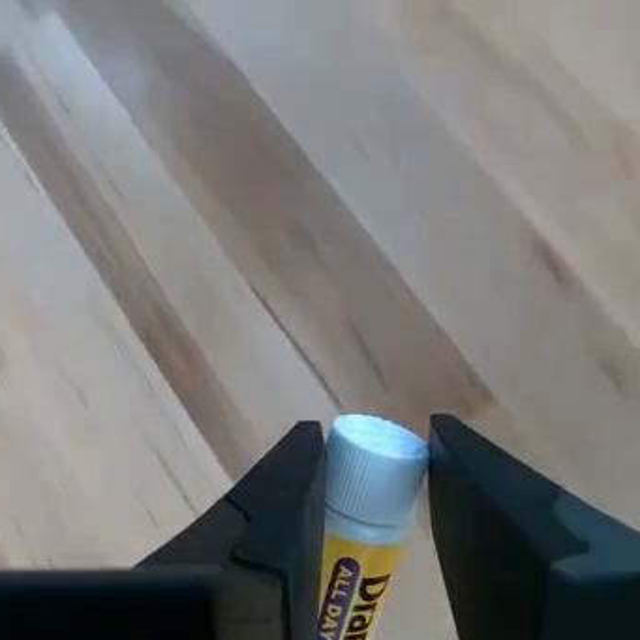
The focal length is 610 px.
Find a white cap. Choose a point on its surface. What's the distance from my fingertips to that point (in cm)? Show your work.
Where the fingertips would meet: at (380, 441), depth ≈ 10.9 cm
White cap: at (378, 453), depth ≈ 9.9 cm
Forward = object depth − fingertip depth = 9.9 − 10.9 = -1.0 cm
Right of the fingertips ≈ -0.1 cm
Down from the fingertips ≈ 0.0 cm
Straight-line distance = √(forward² + right² + down²) = √((-1.0)² + (-0.1)² + 0.0²) = 1.0 cm
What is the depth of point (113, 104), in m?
0.234
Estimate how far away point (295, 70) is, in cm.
22.0
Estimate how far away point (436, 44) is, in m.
0.211
